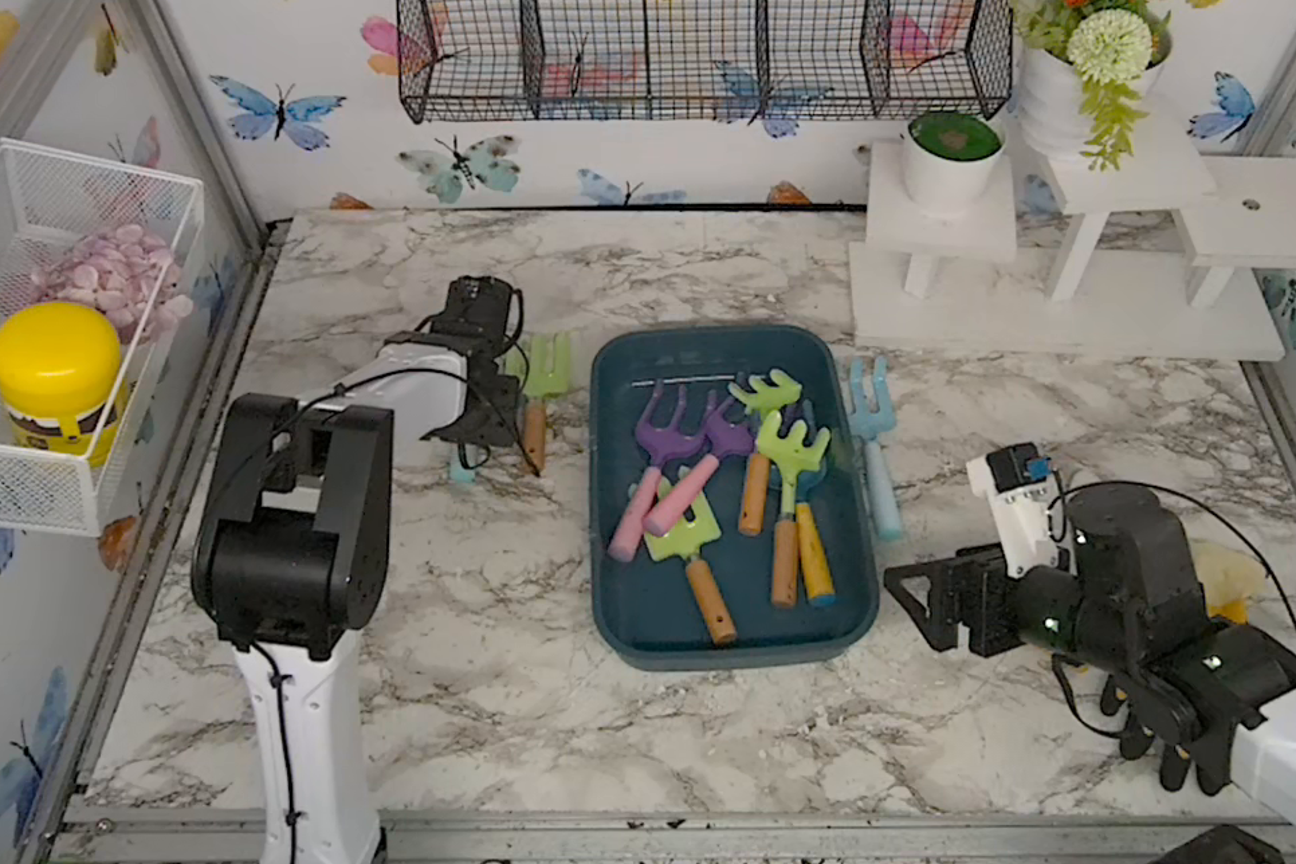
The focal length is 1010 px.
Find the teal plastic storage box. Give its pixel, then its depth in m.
(651, 613), 0.916 m
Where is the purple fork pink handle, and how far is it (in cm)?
(660, 444), 103.4 cm
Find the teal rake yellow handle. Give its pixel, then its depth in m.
(817, 578), 0.928 m
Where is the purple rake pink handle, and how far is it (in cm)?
(726, 434), 103.9 cm
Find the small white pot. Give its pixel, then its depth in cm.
(951, 156), 97.4 cm
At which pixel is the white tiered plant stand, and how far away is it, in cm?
(1076, 260), 109.3 cm
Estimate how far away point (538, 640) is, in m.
0.910
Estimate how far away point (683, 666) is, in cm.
89.2
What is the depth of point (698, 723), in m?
0.868
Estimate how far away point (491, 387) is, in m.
0.833
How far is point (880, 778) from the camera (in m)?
0.838
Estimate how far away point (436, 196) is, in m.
1.263
